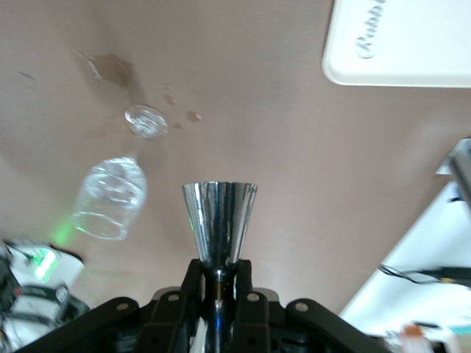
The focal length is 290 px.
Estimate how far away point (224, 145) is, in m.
0.486
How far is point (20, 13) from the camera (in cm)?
34.7
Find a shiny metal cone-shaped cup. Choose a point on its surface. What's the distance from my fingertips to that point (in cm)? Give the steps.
Where the fingertips would meet: at (219, 287), depth ≈ 16.4 cm
Shiny metal cone-shaped cup: at (219, 206), depth ≈ 13.4 cm
Forward = object depth − fingertip depth = 13.4 − 16.4 = -3.0 cm
Right of the fingertips ≈ 0.2 cm
Down from the fingertips ≈ -5.0 cm
Total distance = √(forward² + right² + down²) = √((-3.0)² + 0.2² + (-5.0)²) = 5.8 cm
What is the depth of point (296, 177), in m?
0.531
